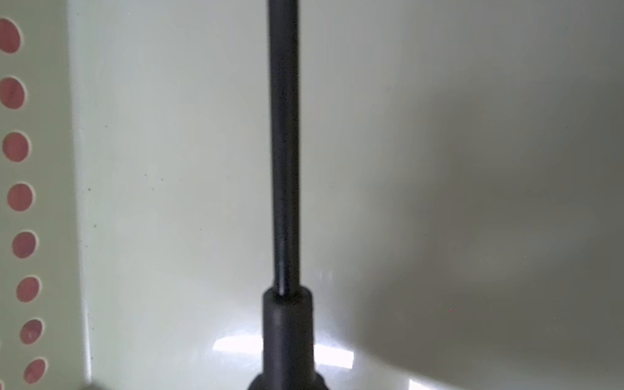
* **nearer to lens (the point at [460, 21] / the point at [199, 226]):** The point at [460, 21]
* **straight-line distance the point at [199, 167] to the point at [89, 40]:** 5.2 centimetres
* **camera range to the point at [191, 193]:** 13.0 centimetres
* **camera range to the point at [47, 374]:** 14.5 centimetres
